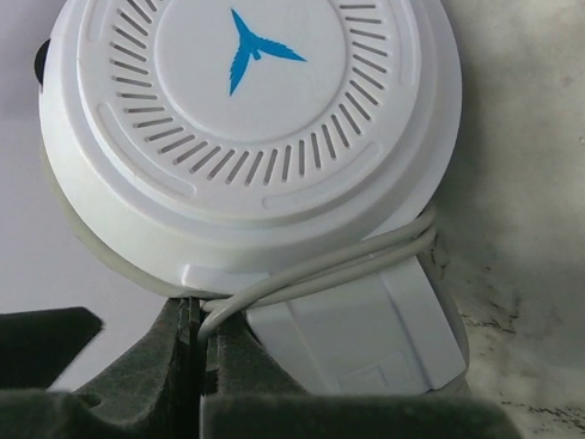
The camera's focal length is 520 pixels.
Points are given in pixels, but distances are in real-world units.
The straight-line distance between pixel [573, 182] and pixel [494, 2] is 0.04 m.
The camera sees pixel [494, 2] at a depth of 0.12 m.
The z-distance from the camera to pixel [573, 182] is 0.12 m.
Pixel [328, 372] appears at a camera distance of 0.12 m.
